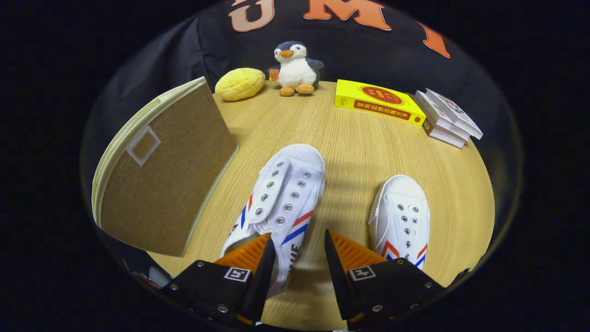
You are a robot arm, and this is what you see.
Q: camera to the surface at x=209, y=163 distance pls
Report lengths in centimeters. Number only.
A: 20.9
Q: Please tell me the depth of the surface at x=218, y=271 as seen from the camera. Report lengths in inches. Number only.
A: 2.4
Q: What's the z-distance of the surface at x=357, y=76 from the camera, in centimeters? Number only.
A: 50.0
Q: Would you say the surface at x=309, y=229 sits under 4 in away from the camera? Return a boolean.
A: False
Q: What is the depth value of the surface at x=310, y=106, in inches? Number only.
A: 14.4
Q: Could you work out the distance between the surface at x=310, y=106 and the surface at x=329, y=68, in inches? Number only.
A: 14.9
